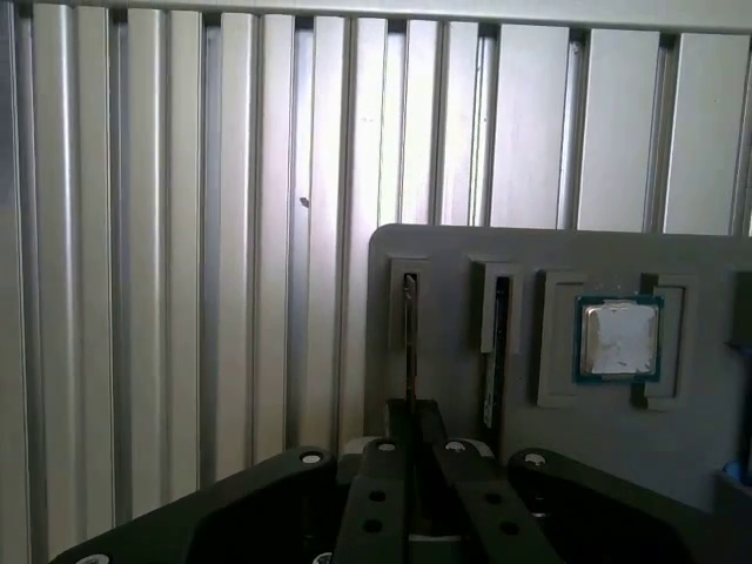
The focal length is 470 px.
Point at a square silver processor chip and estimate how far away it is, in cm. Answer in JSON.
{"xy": [619, 328], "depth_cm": 18.9}
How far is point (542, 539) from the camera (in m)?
0.073
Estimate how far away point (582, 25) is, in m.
0.198
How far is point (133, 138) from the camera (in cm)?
20.1
